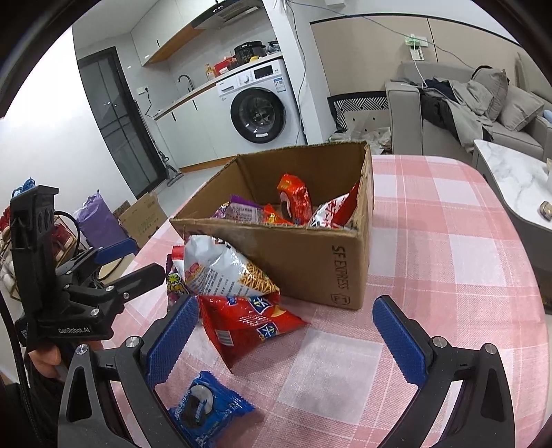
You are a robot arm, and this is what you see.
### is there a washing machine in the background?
Yes, there's a white front-loading washer under the kitchen counter.

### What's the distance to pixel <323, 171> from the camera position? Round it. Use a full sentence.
The depth of pixel <323, 171> is 28 centimeters.

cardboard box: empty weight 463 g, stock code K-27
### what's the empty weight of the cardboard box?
The cardboard box weighs 463 g empty.

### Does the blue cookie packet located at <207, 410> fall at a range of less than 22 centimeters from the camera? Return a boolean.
true

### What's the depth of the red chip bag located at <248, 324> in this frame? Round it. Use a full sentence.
From the lens, the red chip bag located at <248, 324> is about 17 centimeters away.

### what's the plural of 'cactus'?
Cacti or cactuses

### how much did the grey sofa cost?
The photo doesn't show what the sofa cost, so I can't tell.

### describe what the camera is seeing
A cardboard box with snack packets in and around it sits on a pink-and-white checked tablecloth, with black gripper fingers in front and a kitchen and sofa area behind.

